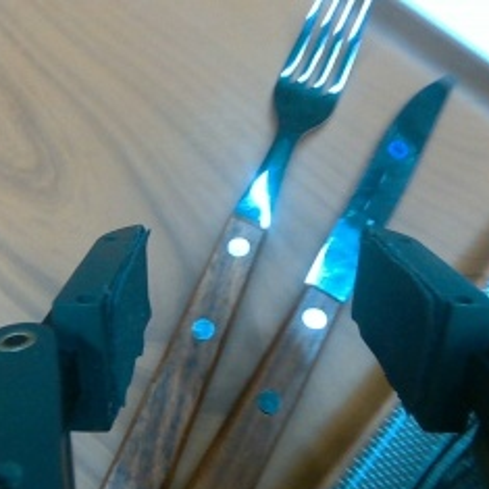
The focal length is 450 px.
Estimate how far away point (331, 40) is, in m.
0.173
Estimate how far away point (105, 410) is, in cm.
7.5
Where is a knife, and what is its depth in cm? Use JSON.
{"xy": [227, 473], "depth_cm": 11.3}
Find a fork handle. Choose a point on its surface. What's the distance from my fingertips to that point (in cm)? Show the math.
Where the fingertips would meet: pixel (251, 276), depth: about 11.2 cm
Fork handle: pixel (138, 475), depth: about 11.2 cm
Forward = object depth - fingertip depth = 11.2 - 11.2 = 0.0 cm
Right of the fingertips: about -2.8 cm
Down from the fingertips: about 5.0 cm
Total distance = sqrt(forward^2 + right^2 + down^2) = sqrt(0.0^2 + (-2.8)^2 + 5.0^2) = 5.7 cm
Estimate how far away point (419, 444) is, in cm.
13.1
